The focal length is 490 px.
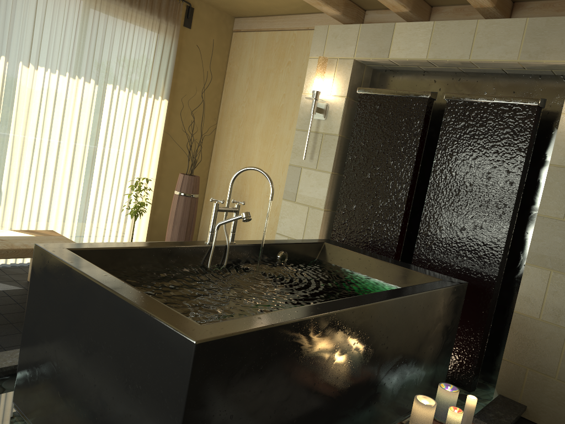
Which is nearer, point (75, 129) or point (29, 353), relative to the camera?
point (29, 353)

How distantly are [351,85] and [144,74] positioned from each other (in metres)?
1.96

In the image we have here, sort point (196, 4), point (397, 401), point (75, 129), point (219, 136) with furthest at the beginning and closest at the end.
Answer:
point (219, 136) > point (196, 4) > point (75, 129) > point (397, 401)

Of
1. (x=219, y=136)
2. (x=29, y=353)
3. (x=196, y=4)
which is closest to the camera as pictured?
(x=29, y=353)

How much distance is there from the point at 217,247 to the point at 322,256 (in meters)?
0.97

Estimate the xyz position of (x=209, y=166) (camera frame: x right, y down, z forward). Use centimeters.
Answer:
(-81, -42, 544)

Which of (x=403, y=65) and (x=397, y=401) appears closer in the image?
(x=397, y=401)

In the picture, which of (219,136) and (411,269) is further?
(219,136)

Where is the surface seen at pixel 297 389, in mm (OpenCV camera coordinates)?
(56, 677, 1792)

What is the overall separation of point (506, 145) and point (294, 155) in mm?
1731

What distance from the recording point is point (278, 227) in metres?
4.32

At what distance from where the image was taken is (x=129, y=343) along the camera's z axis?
1.56 meters

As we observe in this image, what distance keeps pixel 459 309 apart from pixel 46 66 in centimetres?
355

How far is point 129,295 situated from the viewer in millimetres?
1623

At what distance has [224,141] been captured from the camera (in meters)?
5.30

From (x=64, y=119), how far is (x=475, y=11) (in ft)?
11.0

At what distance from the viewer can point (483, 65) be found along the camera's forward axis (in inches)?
131

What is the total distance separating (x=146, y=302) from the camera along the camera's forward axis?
159 cm

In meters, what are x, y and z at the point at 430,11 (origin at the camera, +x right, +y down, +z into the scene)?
(1.16, -1.51, 3.83)

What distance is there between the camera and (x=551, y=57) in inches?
117

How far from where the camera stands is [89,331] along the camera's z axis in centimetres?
172

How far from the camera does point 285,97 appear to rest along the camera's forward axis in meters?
4.77

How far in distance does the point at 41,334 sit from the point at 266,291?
0.98 m
